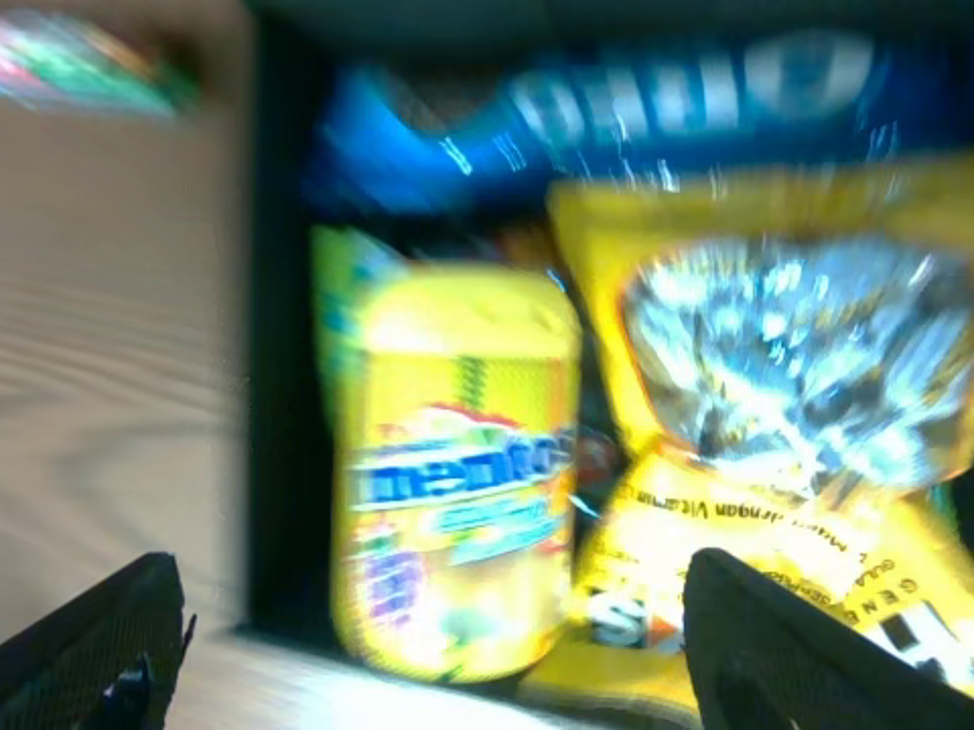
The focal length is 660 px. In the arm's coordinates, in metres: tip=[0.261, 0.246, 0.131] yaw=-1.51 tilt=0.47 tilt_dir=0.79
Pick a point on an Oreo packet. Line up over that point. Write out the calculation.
Oreo packet: at (445, 140)
Spot straight below the gripper: (503, 499)
Error right in the image ≈ -0.028 m
Error up in the image ≈ 0.090 m
Image right, in the arm's axes = (cos(yaw), sin(yaw)) = (cos(-1.51), sin(-1.51)) = (0.061, -0.998)
Image up, in the arm's axes = (-sin(yaw), cos(yaw)) = (0.998, 0.061)
Move = error right × image right + error up × image up = -0.028 × (0.061, -0.998) + 0.090 × (0.998, 0.061) = (0.088, 0.033) m
Target = tip + move = (0.261, 0.246) + (0.088, 0.033) = (0.349, 0.279) m
Length of the move = √(0.088² + 0.033²) = 0.094 m
Lined up before moving (within 0.02 m)? 0.094 ≥ 0.02, so no
